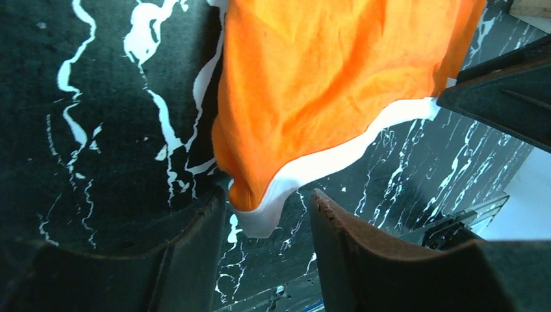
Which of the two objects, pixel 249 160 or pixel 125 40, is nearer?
pixel 125 40

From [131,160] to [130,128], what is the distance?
0.01 metres

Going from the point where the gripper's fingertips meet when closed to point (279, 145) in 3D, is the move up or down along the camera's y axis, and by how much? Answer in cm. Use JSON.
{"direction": "up", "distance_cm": 2.4}

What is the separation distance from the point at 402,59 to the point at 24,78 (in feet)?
0.59

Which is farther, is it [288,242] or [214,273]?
[288,242]

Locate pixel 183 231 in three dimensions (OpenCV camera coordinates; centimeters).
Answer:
(-2.6, 2.2, 8.5)

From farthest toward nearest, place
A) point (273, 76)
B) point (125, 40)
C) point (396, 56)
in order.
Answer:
point (396, 56) → point (273, 76) → point (125, 40)

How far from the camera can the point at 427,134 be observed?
0.869 feet

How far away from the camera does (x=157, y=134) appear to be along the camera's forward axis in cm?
11.9

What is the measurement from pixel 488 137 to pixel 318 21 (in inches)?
14.56

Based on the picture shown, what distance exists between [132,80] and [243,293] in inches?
7.19

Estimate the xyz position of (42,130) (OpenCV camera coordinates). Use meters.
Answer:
(-0.078, -0.010, 0.095)

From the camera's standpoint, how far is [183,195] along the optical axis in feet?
0.47

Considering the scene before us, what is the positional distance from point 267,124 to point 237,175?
27 millimetres

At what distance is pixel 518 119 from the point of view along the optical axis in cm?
18.2

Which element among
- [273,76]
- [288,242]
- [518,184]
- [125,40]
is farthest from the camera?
[518,184]

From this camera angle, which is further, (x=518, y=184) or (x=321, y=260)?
(x=518, y=184)

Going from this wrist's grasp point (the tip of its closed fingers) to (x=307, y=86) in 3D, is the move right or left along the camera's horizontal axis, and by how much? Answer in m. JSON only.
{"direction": "right", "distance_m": 0.020}

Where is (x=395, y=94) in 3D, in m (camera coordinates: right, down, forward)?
(0.079, -0.040, 0.177)

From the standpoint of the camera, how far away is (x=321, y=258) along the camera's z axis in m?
0.12

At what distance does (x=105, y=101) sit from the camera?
102 millimetres

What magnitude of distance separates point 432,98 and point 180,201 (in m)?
0.19

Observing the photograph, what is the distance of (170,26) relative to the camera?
101 millimetres

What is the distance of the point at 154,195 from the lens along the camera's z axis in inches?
5.22

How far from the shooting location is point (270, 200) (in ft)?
0.46

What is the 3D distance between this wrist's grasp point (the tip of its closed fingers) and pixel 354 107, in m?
0.07

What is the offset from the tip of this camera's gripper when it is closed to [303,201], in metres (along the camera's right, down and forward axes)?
(0.026, 0.013, 0.054)
